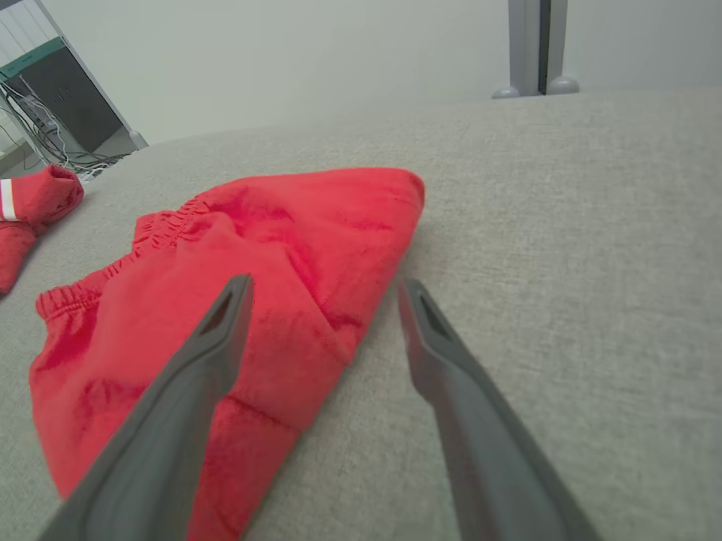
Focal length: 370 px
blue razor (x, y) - Blue razor not found.
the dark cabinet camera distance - 1555 mm.
